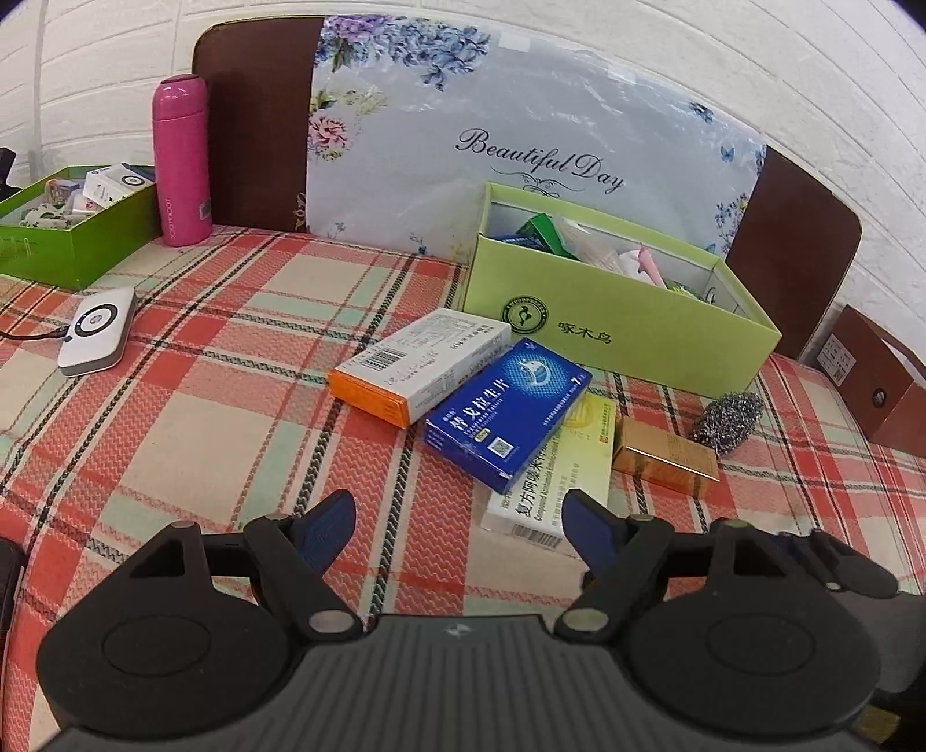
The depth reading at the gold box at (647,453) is 257mm.
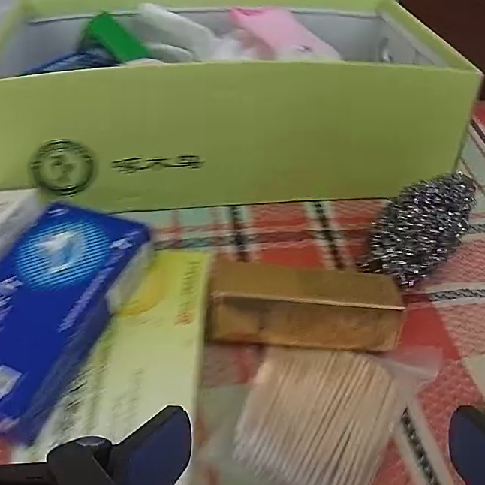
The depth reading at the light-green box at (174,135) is 270mm.
